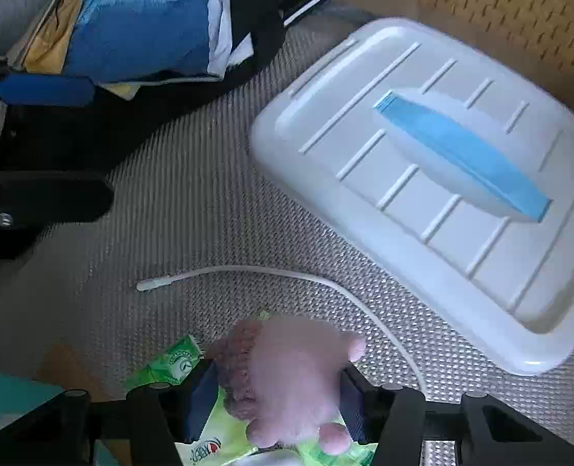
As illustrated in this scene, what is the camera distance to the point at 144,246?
0.27 m

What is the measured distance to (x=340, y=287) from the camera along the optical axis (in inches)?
8.84

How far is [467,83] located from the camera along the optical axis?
0.841ft

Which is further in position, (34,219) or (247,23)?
(247,23)

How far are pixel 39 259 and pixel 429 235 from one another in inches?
12.00

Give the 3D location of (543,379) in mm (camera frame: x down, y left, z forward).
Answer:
(81, -156, 180)

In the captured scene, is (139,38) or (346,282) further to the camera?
(139,38)

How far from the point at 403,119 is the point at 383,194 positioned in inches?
2.53

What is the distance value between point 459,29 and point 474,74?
0.213 ft

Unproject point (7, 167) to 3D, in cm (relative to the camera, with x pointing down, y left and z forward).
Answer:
(-7.3, 26.8, 29.7)

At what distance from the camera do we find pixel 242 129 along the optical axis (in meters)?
0.29

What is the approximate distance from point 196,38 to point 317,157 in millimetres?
154

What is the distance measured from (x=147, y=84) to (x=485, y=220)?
27.6 cm

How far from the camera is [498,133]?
0.24m

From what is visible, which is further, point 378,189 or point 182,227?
point 182,227

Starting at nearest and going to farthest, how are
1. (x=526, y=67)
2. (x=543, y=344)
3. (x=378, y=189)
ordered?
1. (x=543, y=344)
2. (x=378, y=189)
3. (x=526, y=67)

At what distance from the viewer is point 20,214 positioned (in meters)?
0.10

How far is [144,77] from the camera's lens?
11.38 inches

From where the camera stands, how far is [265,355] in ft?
0.41

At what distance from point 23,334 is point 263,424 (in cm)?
25.4

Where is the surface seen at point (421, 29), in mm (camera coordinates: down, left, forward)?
(-177, -114, 280)

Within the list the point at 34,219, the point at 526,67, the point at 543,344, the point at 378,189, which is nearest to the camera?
the point at 34,219

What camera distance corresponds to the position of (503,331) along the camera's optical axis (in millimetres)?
184
